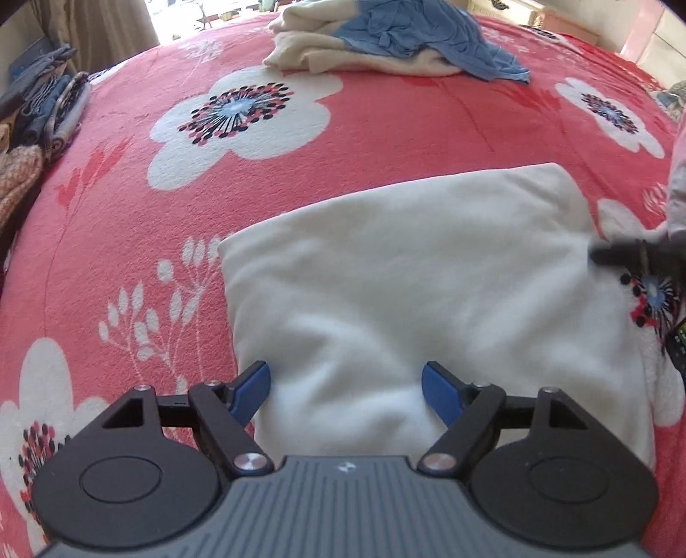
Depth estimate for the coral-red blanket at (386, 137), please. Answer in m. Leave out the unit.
0.267
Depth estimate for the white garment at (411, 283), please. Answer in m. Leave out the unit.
0.163
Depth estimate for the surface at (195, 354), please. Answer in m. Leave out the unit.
0.179
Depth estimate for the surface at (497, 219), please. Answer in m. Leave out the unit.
0.174
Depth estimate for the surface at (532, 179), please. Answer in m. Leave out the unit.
0.192
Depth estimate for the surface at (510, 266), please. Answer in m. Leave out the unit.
0.163
